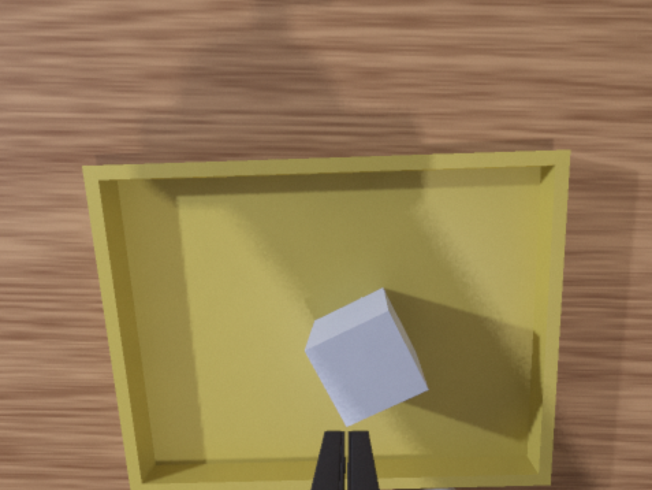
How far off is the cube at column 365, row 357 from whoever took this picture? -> 20.8 cm
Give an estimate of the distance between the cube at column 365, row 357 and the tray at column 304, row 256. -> 7.5 cm
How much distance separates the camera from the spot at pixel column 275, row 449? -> 27.2 cm
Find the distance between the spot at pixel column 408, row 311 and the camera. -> 25.2 cm
